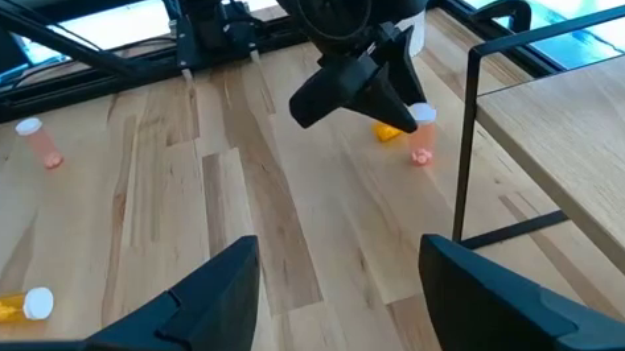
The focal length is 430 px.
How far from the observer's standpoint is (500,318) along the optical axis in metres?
0.07

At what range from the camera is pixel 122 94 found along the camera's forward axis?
0.65m

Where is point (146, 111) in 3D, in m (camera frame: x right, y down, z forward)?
(-0.236, -0.091, 0.604)

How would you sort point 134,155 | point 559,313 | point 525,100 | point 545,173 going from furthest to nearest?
point 134,155 > point 525,100 > point 545,173 > point 559,313

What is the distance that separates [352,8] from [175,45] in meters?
0.45

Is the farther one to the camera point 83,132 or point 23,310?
point 83,132

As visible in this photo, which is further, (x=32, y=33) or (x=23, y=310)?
(x=32, y=33)

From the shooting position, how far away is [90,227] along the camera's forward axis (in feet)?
1.46

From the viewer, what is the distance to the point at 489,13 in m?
0.61

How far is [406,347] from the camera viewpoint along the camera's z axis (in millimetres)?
305

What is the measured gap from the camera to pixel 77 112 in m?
0.63

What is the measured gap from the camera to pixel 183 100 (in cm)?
60.9

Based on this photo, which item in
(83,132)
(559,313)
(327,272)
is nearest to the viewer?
(559,313)

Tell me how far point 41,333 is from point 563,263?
1.422 ft

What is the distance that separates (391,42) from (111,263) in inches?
13.03

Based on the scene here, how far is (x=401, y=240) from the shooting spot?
0.37 metres

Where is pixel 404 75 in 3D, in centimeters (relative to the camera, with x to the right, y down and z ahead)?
(8.5, -9.2, 39.6)

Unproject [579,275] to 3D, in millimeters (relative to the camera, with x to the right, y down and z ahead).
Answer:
(203, 76, 326)

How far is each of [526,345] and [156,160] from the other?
502mm

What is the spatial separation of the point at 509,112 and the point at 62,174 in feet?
1.66

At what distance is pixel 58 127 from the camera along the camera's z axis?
23.92 inches

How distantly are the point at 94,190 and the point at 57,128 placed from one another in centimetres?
18.5
